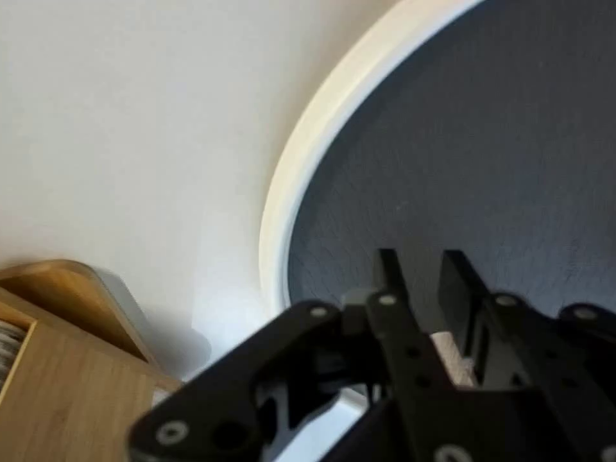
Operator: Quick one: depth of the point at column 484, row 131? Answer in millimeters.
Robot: 277 mm
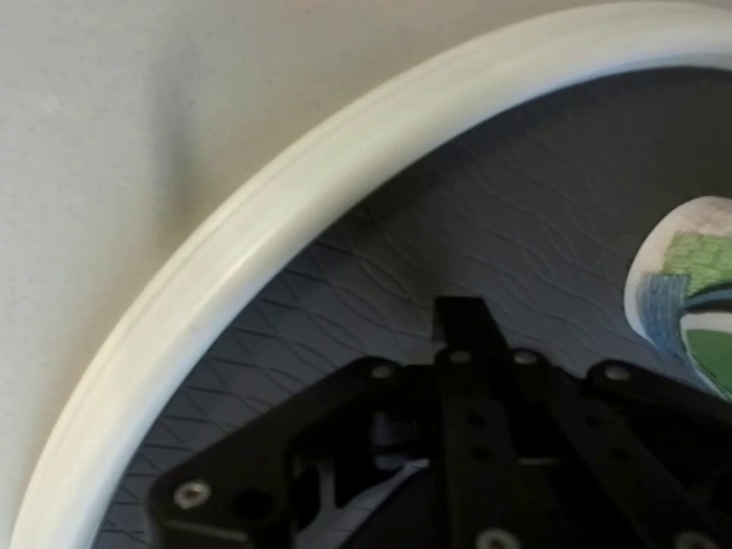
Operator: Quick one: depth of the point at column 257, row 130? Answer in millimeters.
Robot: 154 mm
